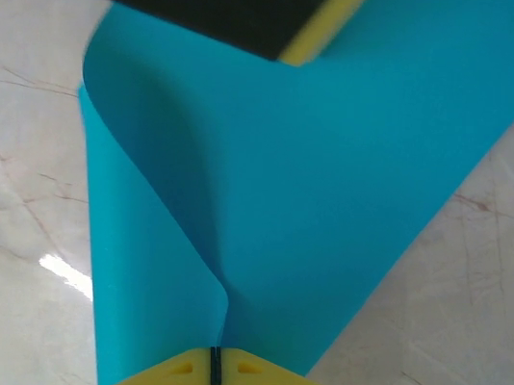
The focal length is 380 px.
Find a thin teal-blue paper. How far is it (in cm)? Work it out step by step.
Pixel: (261, 188)
Edge pixels: (90, 197), (460, 182)
Apparent size = √((460 - 90)² + (197 - 182)²) = 370 px
Physical size ≈ 9.4 cm
Depth = focal length × physical size / apparent size = 380 × 9.4 / 370 = 9.7 cm
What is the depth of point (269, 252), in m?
0.096
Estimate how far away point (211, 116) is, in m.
0.096
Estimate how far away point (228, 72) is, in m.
0.094
